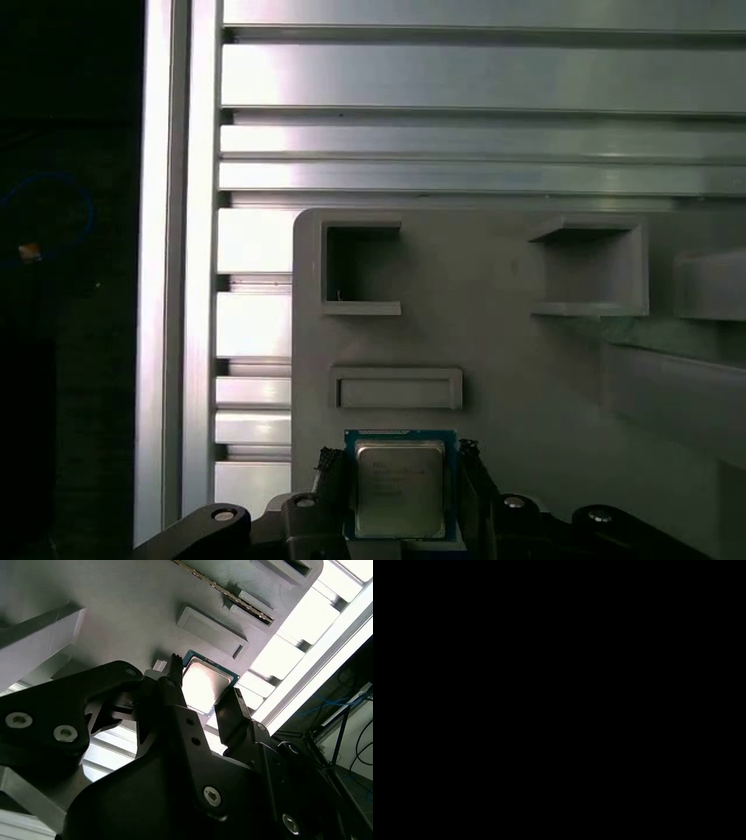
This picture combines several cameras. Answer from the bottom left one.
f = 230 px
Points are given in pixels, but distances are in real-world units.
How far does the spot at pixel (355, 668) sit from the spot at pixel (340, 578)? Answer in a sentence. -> The distance is about 102.3 cm.
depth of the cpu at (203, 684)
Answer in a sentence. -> I'd estimate 14.8 cm.
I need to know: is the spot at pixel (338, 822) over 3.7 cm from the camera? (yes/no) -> yes
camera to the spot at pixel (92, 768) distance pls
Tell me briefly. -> About 28.6 cm from the camera.
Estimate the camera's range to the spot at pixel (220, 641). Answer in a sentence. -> The camera is 18.2 cm from the spot at pixel (220, 641).
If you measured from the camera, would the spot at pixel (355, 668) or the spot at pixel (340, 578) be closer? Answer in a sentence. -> The spot at pixel (340, 578) is the nearer one.
